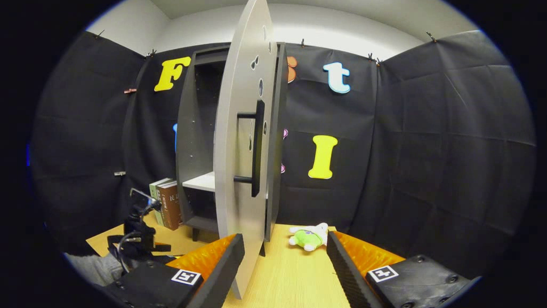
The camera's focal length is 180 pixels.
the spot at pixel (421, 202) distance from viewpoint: 60.0 cm
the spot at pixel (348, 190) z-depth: 111.9 cm
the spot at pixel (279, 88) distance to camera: 53.8 cm
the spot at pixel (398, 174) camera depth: 80.6 cm
